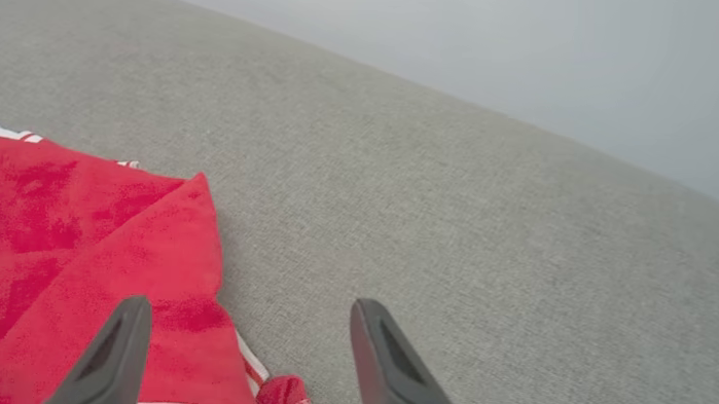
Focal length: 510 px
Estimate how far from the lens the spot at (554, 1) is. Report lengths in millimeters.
Approximately 566 mm.
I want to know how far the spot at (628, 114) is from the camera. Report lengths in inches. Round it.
24 in from the camera.
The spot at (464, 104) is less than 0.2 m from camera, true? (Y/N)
N
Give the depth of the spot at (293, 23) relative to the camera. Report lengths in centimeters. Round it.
The depth is 71 cm.
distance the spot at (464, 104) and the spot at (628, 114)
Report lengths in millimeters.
~253 mm
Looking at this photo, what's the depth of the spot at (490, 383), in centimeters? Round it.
Around 25 cm.
